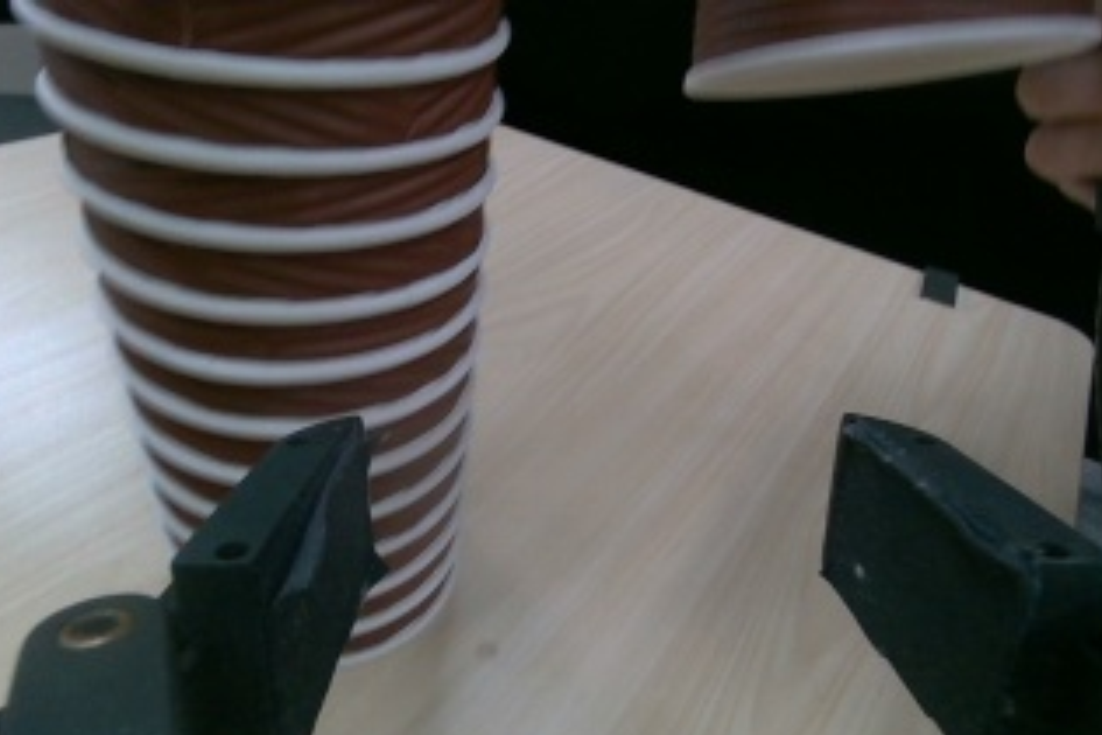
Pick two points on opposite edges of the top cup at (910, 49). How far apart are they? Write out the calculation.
Actual span ~ 8.0 cm
Opposite edges: (694, 49), (1082, 49)
Span in pixels = 1082 - 694 = 388 px
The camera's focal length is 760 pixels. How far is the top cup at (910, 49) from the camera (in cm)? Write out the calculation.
Distance = focal length * actual span / span in pixels = 760 * 8.0 / 388 = 15.7 cm
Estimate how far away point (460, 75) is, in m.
0.134
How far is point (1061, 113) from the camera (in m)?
0.208
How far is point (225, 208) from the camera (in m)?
0.128
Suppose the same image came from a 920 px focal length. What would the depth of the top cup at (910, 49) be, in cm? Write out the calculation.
Distance = focal length * actual span / span in pixels = 920 * 8.0 / 388 = 19.0 cm
